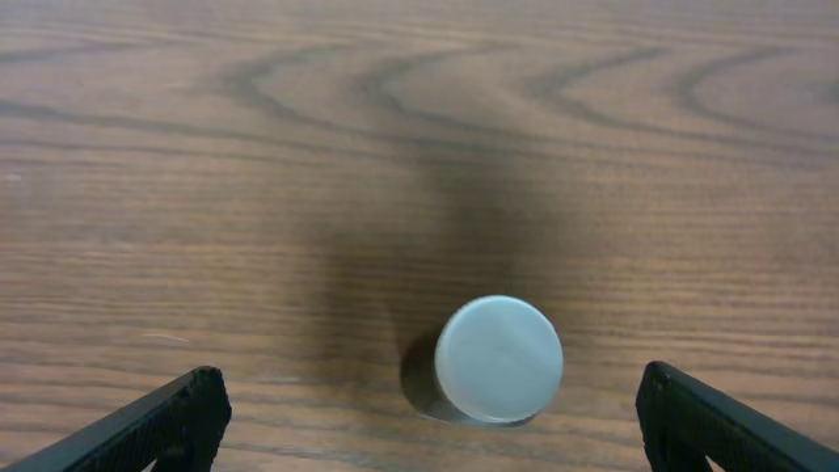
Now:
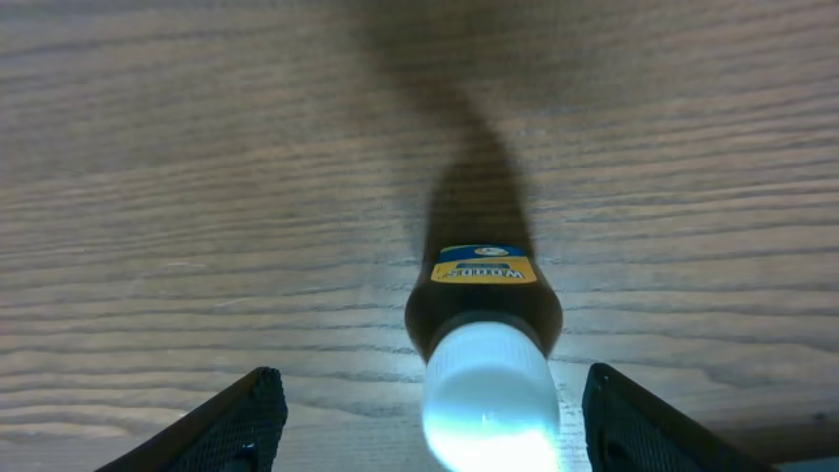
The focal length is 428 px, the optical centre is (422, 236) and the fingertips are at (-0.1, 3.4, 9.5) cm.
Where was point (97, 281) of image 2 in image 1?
[63, 342]
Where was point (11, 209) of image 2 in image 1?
[20, 260]
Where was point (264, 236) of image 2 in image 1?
[260, 320]
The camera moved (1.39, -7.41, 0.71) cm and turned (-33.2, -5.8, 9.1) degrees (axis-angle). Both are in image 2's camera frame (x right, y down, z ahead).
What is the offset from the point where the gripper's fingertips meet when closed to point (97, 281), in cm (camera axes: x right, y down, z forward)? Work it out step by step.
Same point in image 1: (63, 342)
Lens distortion: small
Corrected for the turn = (63, 342) rotated by (33.2, 5.8, -9.1) degrees = (133, 139)
Shift in y = 139 - 281 = -142 px
Pixels from centre = 139 - 236 = -97 px
Depth = (focal length · move down - pixels from centre · move ahead) / shift = (428 · (-7.41) - (-97) · 0.71) / (-142) = (-3171.48 - (-68.87)) / (-142) = -3102.61 / (-142) = 21.8 cm
Right of the camera ≈ -16.8 cm
Down from the camera ≈ 2.3 cm
From the fingertips = (right, down, depth) - fingertips = (-16.8, 2.3, 21.8) - (-0.1, 3.4, 9.5) = (-16.7, -1.1, 12.3) cm
Between the fingers? no
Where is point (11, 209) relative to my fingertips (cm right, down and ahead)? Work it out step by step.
Same point in image 1: (20, 260)
Lens distortion: small
Corrected for the turn = (20, 260) rotated by (33.2, 5.8, -9.1) degrees = (50, 67)
Shift in y = 67 - 209 = -142 px
Pixels from centre = 67 - 236 = -169 px
Depth = (focal length · move down - pixels from centre · move ahead) / shift = (428 · (-7.41) - (-169) · 0.71) / (-142) = (-3171.48 - (-119.99)) / (-142) = -3051.49 / (-142) = 21.5 cm
Right of the camera ≈ -21.0 cm
Down from the camera ≈ -1.4 cm
From the fingertips = (right, down, depth) - fingertips = (-21.0, -1.4, 21.5) - (-0.1, 3.4, 9.5) = (-20.9, -4.8, 12.0) cm
Between the fingers? no
